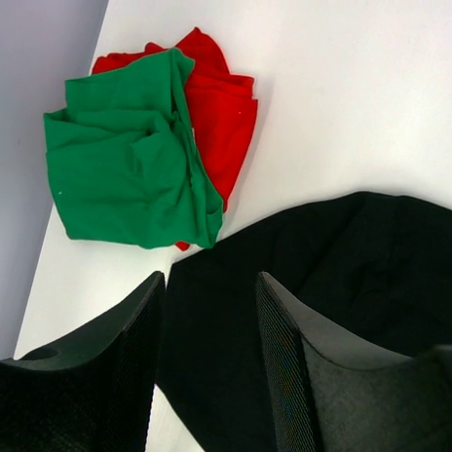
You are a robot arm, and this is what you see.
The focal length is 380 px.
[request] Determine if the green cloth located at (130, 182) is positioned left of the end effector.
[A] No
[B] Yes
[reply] B
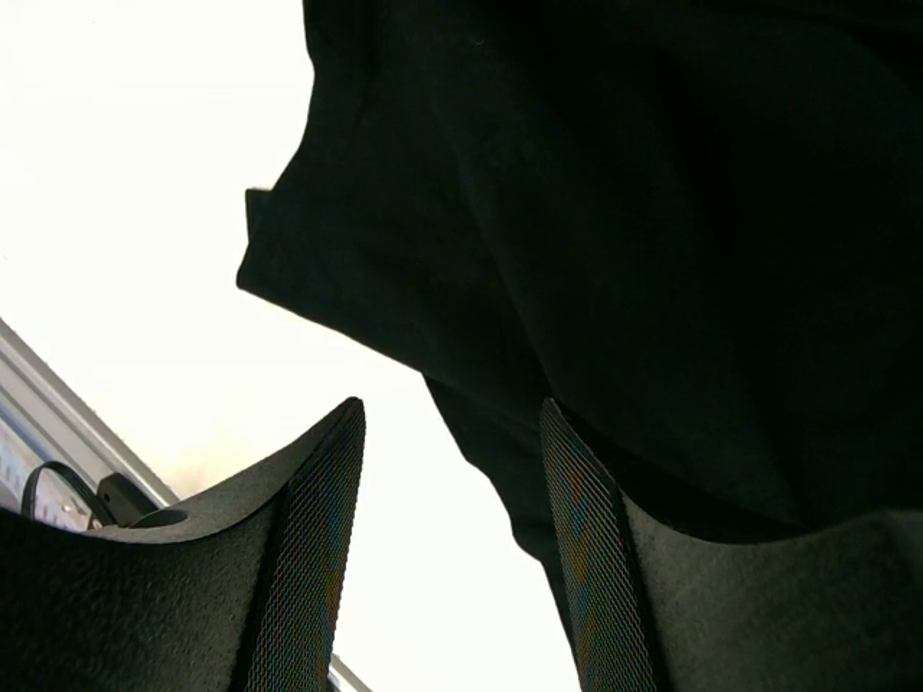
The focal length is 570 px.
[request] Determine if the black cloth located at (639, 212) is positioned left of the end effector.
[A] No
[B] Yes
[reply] A
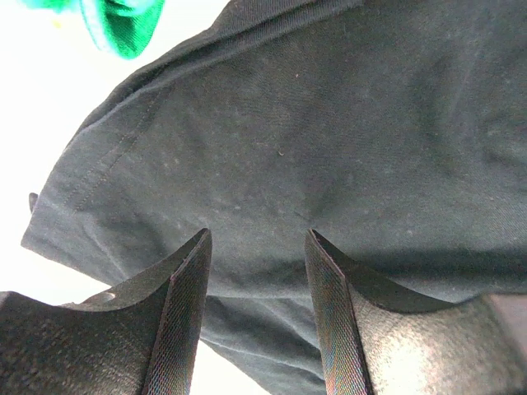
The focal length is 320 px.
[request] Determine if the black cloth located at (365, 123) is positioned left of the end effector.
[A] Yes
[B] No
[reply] B
